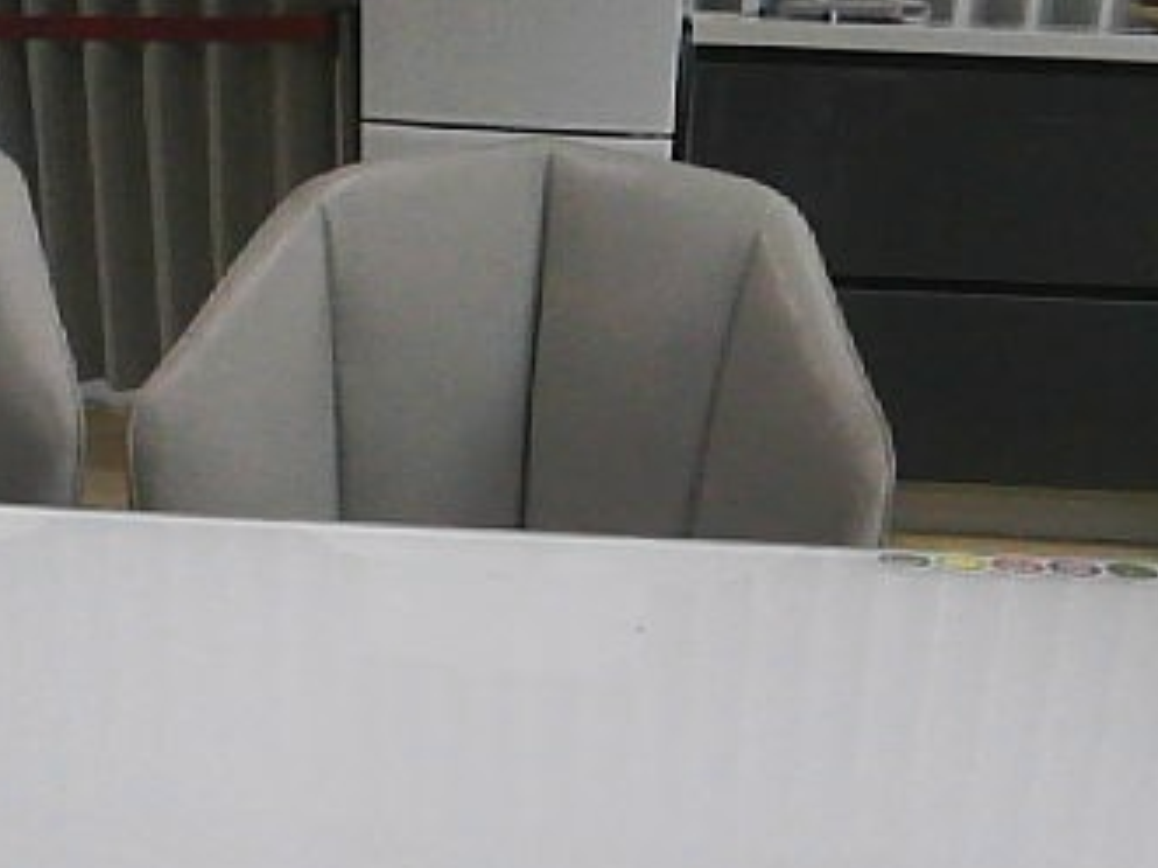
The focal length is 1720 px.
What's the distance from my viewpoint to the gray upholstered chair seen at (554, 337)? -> 115.6 centimetres.
